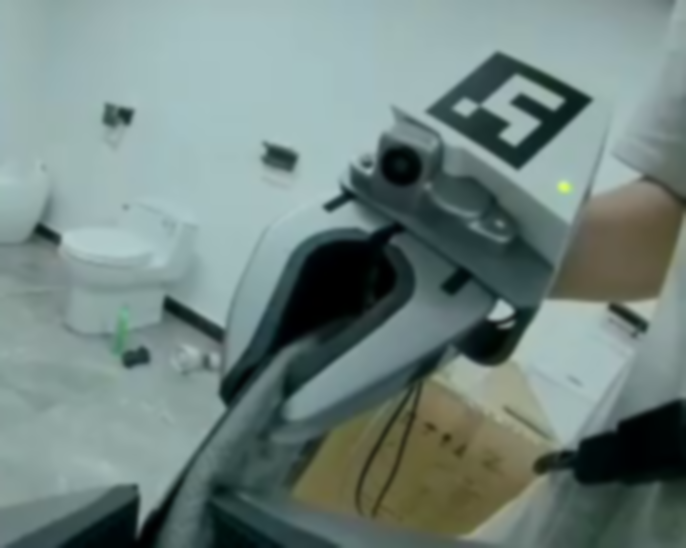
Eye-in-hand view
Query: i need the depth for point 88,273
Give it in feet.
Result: 4.5
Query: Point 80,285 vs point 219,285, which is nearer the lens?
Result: point 80,285
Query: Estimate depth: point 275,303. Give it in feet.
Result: 0.5
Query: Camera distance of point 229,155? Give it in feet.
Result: 6.6
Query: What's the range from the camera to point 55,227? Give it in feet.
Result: 7.4
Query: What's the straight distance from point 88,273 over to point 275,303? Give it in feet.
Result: 5.1
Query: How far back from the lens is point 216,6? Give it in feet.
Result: 6.3
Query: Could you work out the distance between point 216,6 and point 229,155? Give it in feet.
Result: 2.9
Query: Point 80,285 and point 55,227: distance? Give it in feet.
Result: 4.3
